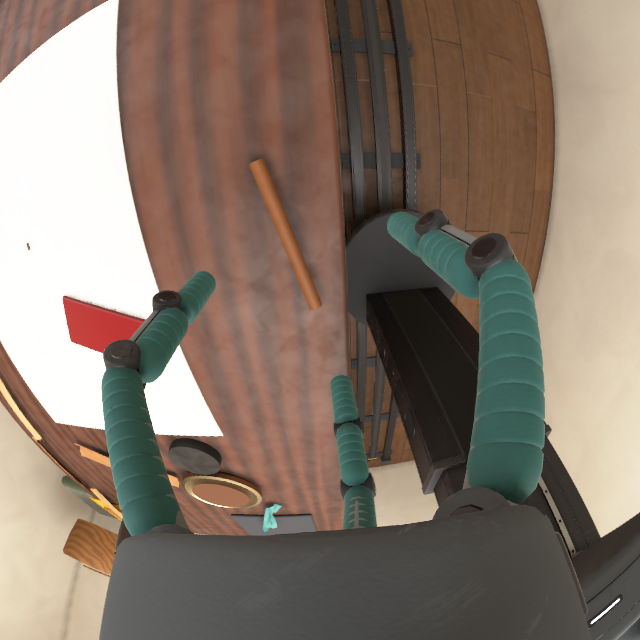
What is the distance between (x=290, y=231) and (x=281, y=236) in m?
0.011

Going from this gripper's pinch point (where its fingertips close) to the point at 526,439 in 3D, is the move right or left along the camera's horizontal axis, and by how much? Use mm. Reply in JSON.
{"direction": "right", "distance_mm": 40}

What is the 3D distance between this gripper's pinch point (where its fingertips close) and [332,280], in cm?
17.0

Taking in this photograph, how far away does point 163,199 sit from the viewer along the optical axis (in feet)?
0.866

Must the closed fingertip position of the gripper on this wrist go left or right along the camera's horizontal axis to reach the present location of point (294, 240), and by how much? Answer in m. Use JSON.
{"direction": "left", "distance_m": 0.024}

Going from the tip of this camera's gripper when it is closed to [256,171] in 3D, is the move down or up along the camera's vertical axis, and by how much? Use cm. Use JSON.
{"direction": "up", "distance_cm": 13.8}

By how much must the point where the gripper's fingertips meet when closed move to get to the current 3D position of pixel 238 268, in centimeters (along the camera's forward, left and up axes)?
(14.9, 9.2, 5.1)

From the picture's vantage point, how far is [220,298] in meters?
0.335

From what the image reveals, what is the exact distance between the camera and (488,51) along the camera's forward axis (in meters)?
0.616

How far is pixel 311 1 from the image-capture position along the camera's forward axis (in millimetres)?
156

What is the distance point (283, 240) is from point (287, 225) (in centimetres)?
1.7

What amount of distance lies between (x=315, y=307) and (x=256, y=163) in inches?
6.87

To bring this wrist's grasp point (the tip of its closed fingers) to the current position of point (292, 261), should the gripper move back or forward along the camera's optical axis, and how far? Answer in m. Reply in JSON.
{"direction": "forward", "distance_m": 0.134}

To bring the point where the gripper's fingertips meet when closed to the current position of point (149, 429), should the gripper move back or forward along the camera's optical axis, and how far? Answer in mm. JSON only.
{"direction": "back", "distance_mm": 100}

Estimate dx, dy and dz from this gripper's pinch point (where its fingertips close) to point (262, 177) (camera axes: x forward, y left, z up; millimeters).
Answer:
(84, 54, 132)

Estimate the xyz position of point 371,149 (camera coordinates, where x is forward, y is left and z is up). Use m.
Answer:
(0.876, -0.186, 0.615)

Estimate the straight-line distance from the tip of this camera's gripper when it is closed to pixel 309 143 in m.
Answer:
0.190

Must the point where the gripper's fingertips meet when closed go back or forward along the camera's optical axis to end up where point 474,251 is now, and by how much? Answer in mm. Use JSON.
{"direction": "back", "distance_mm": 95}

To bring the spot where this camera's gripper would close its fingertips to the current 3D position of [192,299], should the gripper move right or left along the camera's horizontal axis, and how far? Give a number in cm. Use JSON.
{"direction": "left", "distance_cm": 5.9}

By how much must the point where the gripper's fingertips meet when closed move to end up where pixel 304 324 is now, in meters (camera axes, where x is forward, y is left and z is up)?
(0.195, 0.017, -0.014)
